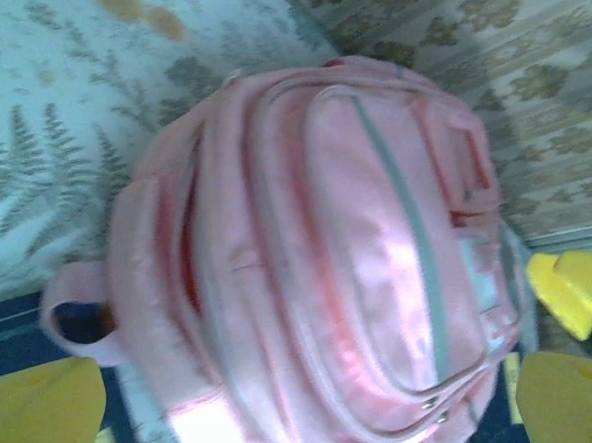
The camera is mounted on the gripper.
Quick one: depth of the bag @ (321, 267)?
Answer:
Around 0.285 meters.
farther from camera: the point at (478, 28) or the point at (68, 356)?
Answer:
The point at (478, 28), it's more distant.
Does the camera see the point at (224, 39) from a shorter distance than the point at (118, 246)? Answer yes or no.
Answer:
no
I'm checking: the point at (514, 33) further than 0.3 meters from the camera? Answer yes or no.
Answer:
yes
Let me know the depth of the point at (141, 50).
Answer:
Roughly 0.347 meters from the viewpoint.
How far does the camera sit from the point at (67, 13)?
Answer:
About 0.310 meters.
